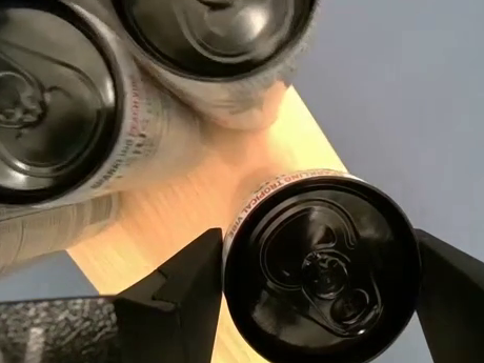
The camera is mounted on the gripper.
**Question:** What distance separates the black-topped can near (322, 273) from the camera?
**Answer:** Approximately 9.7 centimetres.

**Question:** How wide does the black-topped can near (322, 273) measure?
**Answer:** Approximately 5.7 centimetres.

